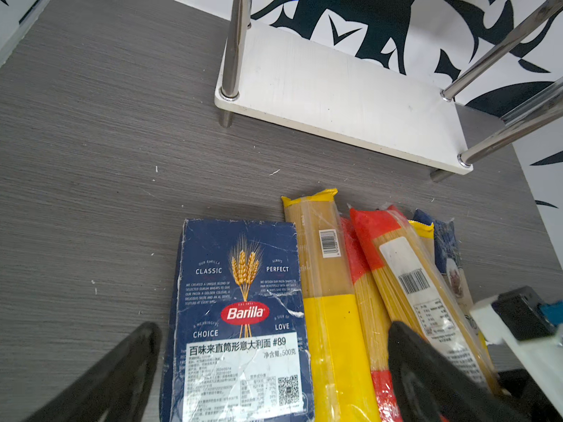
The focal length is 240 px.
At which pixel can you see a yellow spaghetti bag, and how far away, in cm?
[330,293], 30.9 cm

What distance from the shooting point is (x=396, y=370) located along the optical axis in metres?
0.087

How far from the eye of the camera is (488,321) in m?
0.230

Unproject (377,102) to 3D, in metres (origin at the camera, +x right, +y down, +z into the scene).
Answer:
(0.186, -0.198, 0.466)

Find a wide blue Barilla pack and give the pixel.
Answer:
(241, 310)

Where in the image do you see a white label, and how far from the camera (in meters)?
[406,271], 0.300 meters

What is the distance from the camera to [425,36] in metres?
0.577

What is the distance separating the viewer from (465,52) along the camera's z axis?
61.1 centimetres

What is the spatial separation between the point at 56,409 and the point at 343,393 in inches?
10.71

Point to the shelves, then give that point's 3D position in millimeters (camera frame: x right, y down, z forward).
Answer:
(344,94), at (116, -204, 442)

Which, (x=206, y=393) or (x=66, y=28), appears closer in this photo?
(x=206, y=393)

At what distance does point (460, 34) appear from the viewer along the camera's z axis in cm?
57.4

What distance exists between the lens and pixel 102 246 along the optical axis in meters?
0.286

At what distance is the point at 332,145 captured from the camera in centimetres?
48.0

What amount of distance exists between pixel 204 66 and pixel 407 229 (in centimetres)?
43.8

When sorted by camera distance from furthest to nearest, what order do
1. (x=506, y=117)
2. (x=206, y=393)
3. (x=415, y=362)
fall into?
1. (x=506, y=117)
2. (x=206, y=393)
3. (x=415, y=362)

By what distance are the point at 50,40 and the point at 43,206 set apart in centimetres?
27.5

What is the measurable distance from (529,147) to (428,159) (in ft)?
1.621

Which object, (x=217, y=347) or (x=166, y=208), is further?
(x=166, y=208)

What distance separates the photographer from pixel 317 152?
0.459 metres

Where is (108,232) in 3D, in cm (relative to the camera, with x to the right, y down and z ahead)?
(-22.4, 2.6, 29.3)
